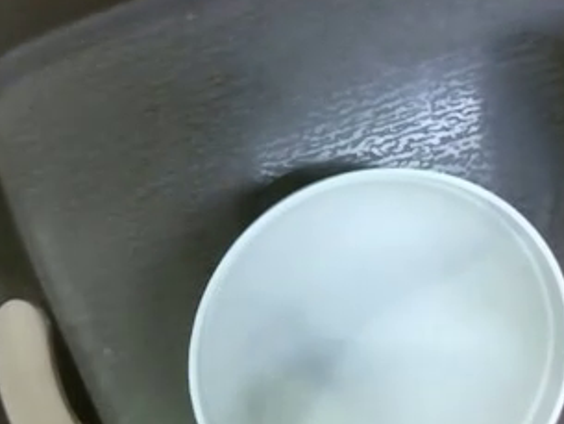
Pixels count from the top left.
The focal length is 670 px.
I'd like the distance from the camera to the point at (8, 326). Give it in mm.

The camera is 221 mm from the point at (8, 326).

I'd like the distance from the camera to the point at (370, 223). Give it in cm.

Somewhere near 21.8 cm.

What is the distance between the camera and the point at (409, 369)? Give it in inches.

It's 8.8 in away.

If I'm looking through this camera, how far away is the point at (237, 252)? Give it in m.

Its depth is about 0.210 m.

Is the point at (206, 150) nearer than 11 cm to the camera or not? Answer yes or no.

No.

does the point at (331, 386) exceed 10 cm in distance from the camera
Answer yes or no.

Yes.

